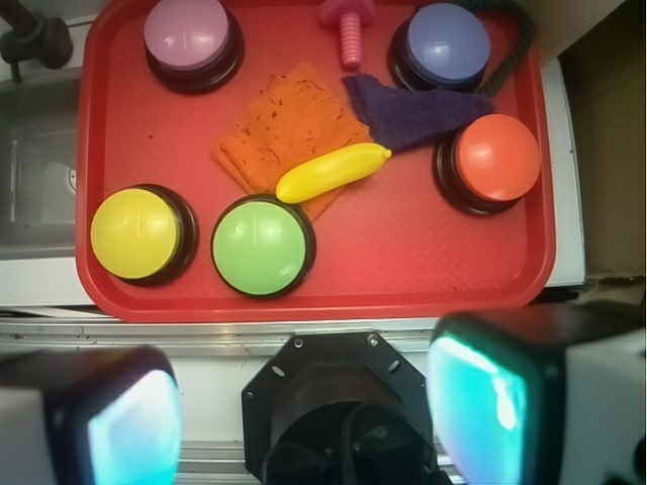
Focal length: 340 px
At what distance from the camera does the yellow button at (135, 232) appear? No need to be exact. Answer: approximately 25 centimeters
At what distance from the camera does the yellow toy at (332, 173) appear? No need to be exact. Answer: approximately 25 centimeters
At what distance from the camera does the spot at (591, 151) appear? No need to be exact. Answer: approximately 29 centimeters
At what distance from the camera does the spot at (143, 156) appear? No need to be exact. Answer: approximately 28 centimeters
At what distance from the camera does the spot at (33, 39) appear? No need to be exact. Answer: approximately 26 centimeters
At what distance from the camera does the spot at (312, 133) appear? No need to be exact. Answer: approximately 27 centimeters
